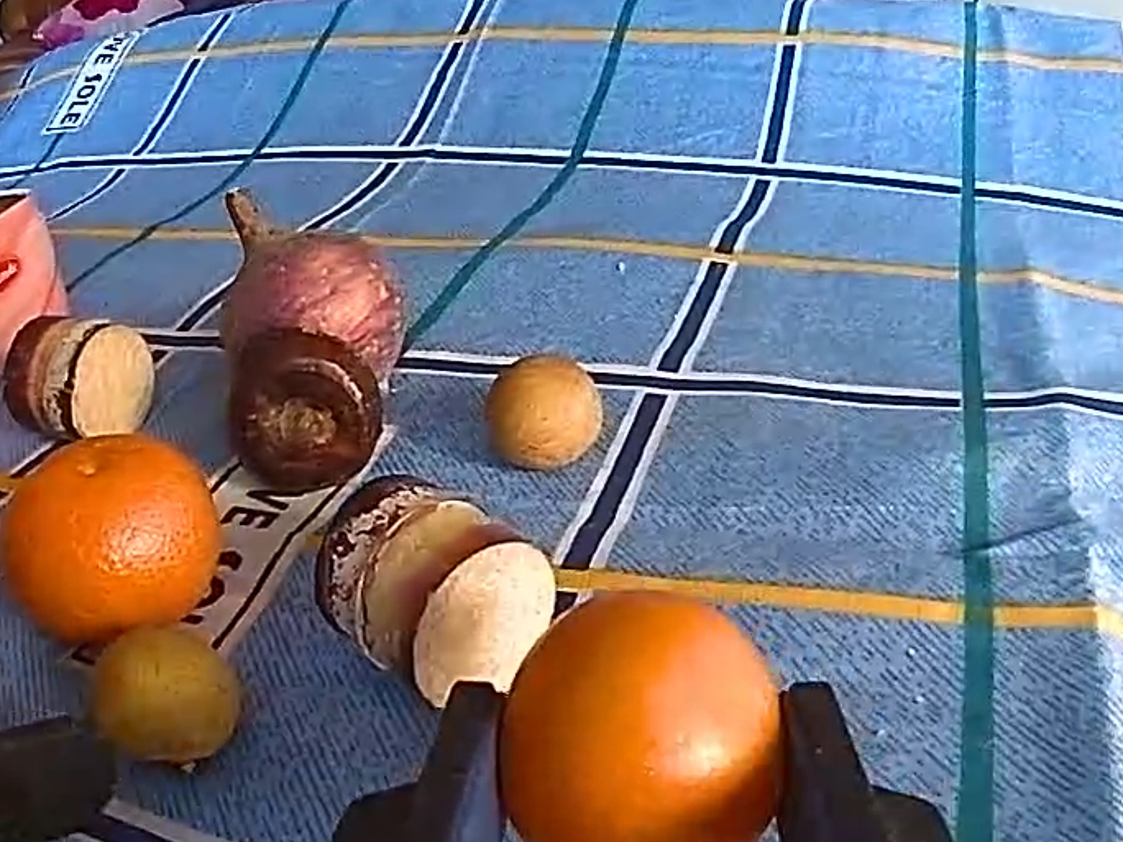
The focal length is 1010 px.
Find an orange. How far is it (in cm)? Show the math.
Location: (642, 731)
Opposite edges: (499, 744), (780, 744)
Apparent span = 780 - 499 = 281 px
Actual span ≈ 3.1 cm
Depth = focal length · actual span / apparent span = 1010 · 3.1 / 281 = 11.1 cm
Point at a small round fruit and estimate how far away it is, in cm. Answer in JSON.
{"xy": [160, 686], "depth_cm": 15.2}
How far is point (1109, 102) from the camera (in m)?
0.37
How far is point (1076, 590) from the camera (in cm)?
18.1
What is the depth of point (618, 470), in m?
0.23
